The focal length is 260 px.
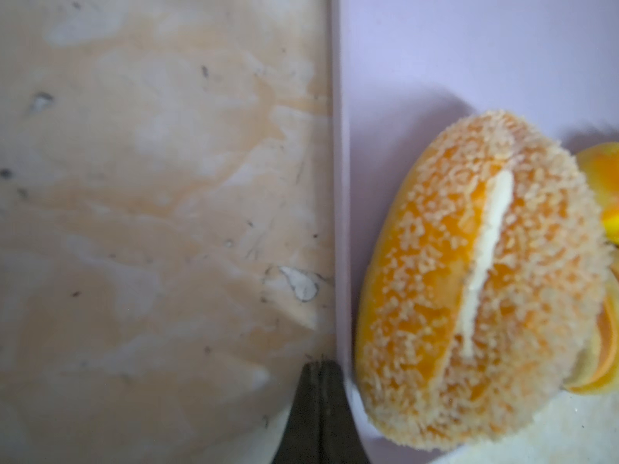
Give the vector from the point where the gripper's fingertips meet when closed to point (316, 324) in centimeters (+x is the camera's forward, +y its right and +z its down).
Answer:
(0.4, 0.0, -1.8)

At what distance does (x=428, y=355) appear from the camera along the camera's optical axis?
7.5 centimetres

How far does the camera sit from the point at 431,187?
0.261 feet

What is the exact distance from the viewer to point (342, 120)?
89 millimetres

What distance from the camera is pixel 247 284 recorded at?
88 mm

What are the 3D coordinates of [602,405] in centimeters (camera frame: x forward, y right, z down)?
(19.4, 22.8, 12.6)

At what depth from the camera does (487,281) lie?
73 millimetres

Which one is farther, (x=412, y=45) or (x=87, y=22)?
(x=412, y=45)

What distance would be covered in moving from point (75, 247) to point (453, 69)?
0.14 metres

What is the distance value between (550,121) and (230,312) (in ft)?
0.55

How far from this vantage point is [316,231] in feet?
0.31

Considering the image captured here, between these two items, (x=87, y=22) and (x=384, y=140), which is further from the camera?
(x=384, y=140)

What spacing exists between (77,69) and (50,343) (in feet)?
0.22

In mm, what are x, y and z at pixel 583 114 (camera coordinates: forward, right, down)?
(135, 149, -60)

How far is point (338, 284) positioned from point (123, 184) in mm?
73

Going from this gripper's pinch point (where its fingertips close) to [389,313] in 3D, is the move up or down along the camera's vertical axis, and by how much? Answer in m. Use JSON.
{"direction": "up", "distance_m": 0.026}

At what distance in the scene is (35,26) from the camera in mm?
65

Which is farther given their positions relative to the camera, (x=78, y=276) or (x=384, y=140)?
(x=384, y=140)

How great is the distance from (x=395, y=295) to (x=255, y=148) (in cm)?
6.3

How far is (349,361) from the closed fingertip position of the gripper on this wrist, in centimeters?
1.3

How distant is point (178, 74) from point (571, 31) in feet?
0.61

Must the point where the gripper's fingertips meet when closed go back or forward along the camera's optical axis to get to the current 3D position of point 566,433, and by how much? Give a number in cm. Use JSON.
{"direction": "forward", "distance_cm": 8.2}

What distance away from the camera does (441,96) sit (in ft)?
0.33

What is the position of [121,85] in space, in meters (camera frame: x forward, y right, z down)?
(0.072, -0.051, -0.037)

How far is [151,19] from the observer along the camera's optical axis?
7.3cm
